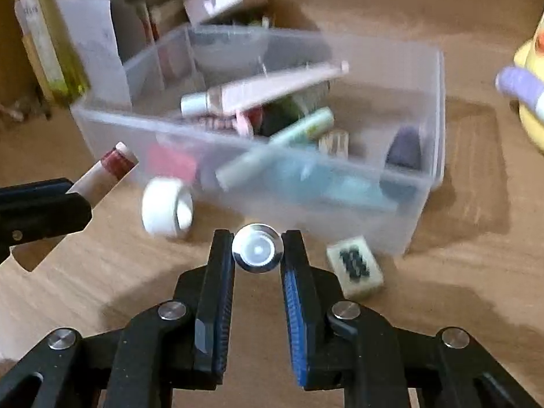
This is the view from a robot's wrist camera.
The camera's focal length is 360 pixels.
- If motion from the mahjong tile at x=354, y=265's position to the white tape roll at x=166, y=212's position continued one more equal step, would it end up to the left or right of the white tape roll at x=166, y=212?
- left
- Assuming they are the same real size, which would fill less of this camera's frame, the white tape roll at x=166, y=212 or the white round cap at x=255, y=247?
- the white tape roll
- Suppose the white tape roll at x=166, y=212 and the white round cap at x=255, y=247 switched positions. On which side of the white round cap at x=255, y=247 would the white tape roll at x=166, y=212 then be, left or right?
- right
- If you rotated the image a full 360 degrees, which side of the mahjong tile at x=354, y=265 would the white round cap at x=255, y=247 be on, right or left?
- left
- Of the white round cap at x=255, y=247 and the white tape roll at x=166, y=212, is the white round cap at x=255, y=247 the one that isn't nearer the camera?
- no
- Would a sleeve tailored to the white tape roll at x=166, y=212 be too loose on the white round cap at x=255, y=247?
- yes
